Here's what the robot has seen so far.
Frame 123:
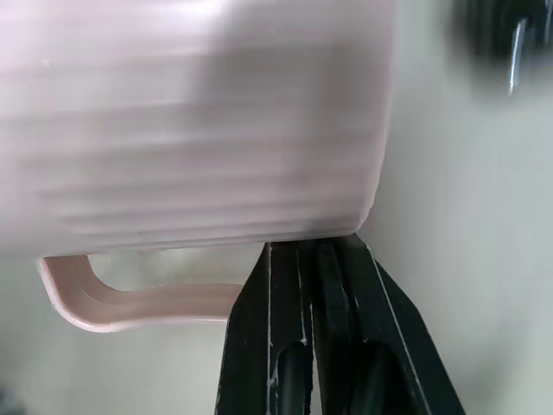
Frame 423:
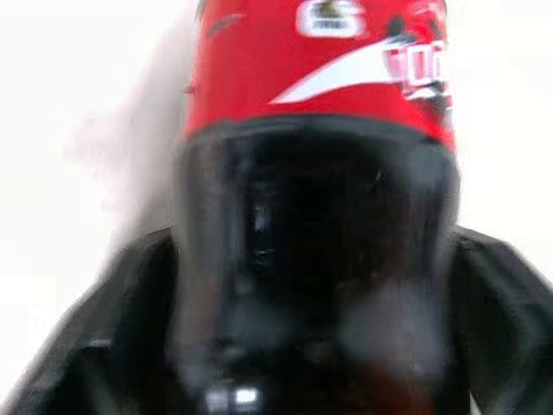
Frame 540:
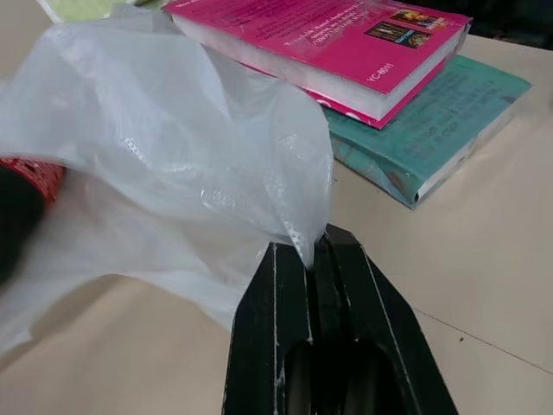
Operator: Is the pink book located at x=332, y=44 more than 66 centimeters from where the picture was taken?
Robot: no
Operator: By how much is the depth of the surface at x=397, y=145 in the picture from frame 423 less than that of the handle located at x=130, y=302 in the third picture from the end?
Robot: 3.5 centimeters
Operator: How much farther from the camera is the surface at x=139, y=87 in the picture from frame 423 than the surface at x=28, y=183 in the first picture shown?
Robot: 5.7 centimeters
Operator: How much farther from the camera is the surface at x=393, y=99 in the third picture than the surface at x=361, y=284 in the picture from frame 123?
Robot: 17.0 centimeters
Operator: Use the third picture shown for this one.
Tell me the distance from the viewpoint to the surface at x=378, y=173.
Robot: approx. 23.3 centimeters
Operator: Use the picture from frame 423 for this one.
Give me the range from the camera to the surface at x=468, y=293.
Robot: approx. 7.0 centimeters
